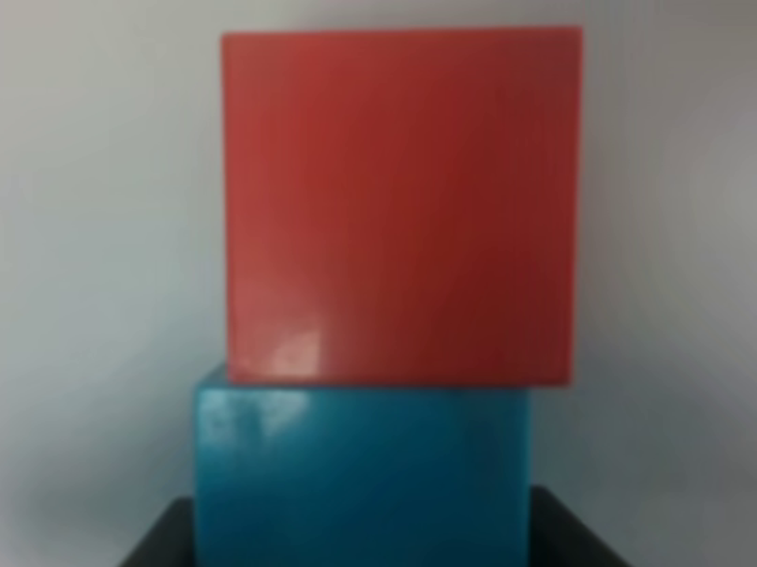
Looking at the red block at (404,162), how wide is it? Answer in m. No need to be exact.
about 0.04 m

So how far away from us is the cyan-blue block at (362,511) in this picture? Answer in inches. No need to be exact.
about 4 in

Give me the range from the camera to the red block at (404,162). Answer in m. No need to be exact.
about 0.10 m

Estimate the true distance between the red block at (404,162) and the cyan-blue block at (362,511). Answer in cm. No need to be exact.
about 4 cm

